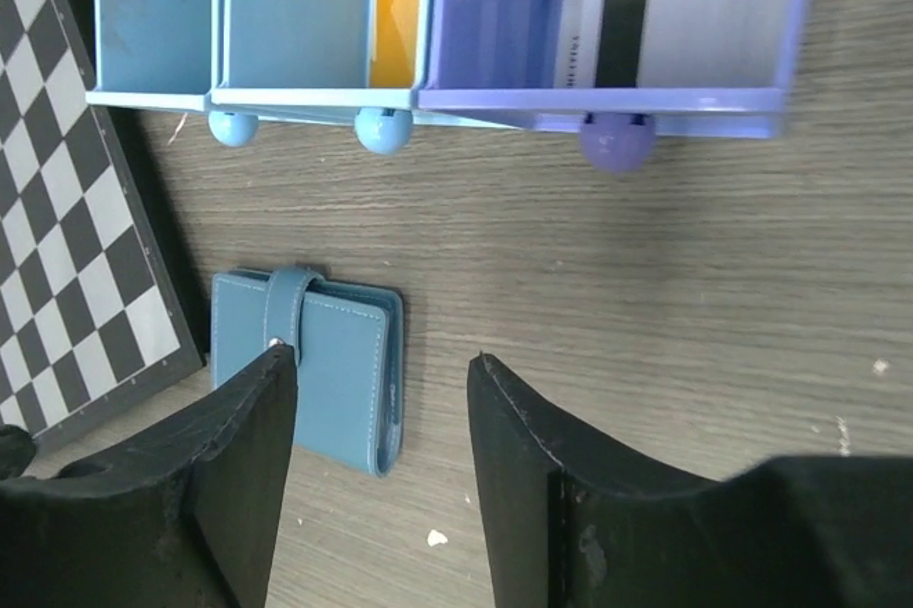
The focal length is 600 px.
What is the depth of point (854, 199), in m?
0.16
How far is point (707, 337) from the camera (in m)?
0.18
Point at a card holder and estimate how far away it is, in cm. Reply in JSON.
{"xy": [301, 311], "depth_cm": 25.7}
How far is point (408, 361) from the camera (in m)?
0.25
